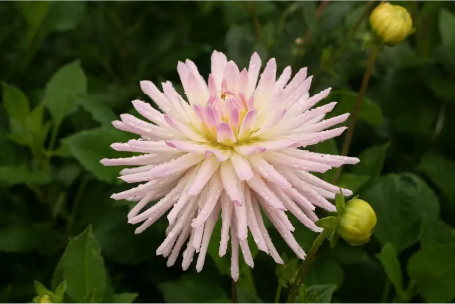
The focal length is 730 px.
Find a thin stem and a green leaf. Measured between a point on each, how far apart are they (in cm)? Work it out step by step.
Thin stem: at (356, 111), depth ~ 45.0 cm
Green leaf: at (401, 208), depth ~ 48.8 cm
Gap in the image plane ~ 7.3 cm
Depth gap = 48.8 - 45.0 = 3.8 cm
Straight-line distance = sqrt(gap in the image plane**2 + depth gap**2) = sqrt(7.3**2 + 3.8**2) = 8.2 cm
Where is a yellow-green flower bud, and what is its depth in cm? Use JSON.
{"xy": [356, 222], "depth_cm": 33.4}
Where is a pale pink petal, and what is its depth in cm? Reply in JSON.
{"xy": [207, 237], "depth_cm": 34.6}
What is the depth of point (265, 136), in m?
0.364
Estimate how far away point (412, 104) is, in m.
0.610
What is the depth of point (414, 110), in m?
0.608
